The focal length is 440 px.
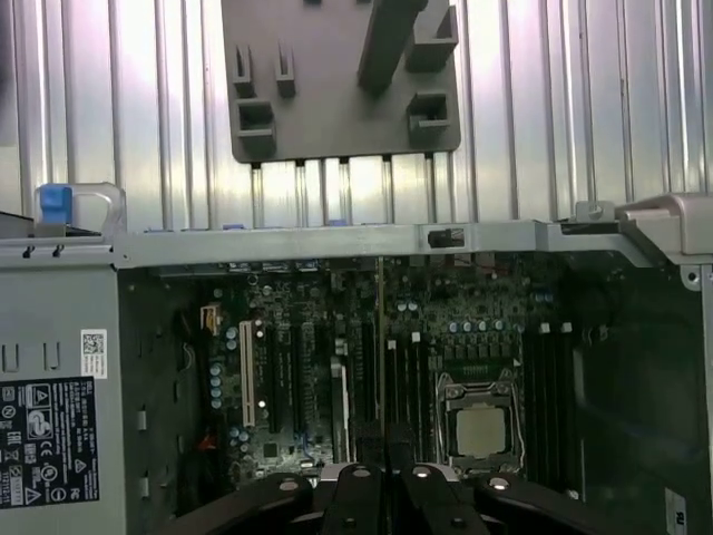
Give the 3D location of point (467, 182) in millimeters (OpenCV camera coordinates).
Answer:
(104, -85, 412)

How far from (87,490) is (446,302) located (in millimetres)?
287

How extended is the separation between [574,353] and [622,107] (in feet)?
0.80

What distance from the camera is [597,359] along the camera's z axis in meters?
0.37

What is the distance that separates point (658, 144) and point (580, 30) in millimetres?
135

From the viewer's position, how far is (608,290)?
0.35m

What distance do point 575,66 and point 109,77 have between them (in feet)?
1.43

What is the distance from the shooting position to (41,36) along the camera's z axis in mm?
385

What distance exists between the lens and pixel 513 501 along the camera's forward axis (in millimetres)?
101

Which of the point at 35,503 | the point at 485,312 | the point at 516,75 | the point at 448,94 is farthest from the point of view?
the point at 516,75

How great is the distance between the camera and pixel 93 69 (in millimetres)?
387

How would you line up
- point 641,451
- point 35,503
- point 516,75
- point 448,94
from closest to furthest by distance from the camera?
point 35,503 < point 641,451 < point 448,94 < point 516,75

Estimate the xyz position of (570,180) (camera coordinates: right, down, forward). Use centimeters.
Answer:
(20.6, -8.9, 42.0)

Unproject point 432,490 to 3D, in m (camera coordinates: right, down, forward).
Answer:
(0.018, 0.052, 0.104)

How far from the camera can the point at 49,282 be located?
222 millimetres

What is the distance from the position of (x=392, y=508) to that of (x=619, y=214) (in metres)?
0.24

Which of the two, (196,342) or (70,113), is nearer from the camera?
(196,342)

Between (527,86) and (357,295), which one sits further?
(527,86)

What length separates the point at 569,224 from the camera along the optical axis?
261 millimetres

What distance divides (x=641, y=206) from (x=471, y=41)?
23.7 centimetres

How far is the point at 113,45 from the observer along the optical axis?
0.39m

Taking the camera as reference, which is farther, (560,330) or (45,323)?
(560,330)

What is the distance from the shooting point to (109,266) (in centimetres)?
22.5
